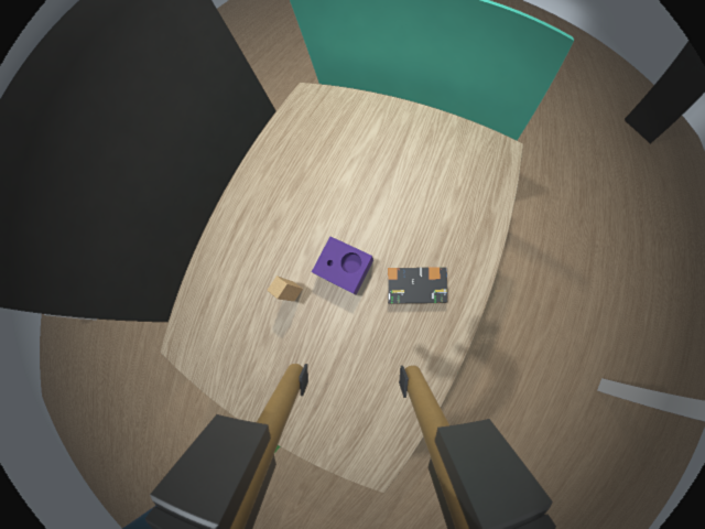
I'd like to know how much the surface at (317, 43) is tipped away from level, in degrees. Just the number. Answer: 90
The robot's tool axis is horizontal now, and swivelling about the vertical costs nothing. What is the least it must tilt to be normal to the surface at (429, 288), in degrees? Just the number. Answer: 90
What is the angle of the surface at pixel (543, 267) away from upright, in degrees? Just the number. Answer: 90
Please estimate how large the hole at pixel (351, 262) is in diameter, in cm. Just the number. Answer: 3.4
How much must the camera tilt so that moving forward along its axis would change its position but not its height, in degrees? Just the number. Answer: 76
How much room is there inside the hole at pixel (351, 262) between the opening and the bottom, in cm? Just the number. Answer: 1.4
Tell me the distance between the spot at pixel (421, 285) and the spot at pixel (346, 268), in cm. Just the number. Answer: 12.6
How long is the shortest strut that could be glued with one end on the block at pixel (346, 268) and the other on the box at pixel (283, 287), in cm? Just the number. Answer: 3.5
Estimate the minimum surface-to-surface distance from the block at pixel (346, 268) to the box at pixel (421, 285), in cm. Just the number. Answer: 2.9
